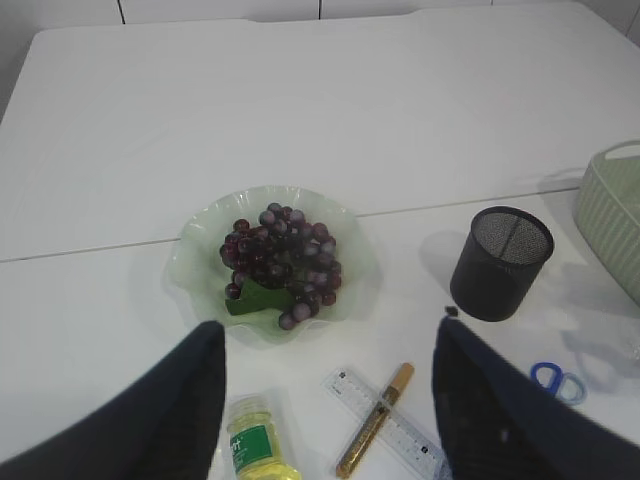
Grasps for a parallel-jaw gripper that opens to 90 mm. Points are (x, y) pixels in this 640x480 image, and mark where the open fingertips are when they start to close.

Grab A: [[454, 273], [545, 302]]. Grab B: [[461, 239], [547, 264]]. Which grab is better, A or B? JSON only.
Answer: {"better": "B", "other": "slips"}

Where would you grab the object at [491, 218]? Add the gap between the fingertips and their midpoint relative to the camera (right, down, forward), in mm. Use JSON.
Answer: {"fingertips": [[462, 237], [547, 264]], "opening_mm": 90, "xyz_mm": [197, 29, 531]}

